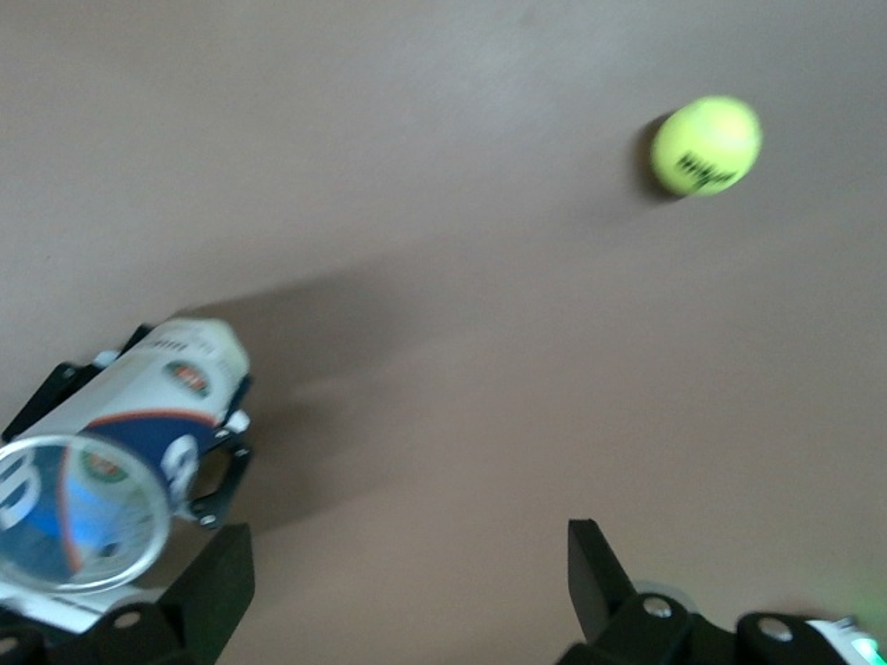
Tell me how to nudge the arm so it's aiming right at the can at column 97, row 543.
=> left: 0.151 m and down: 0.047 m
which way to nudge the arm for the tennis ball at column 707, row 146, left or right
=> right
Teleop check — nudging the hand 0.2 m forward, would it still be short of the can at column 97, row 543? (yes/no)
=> no
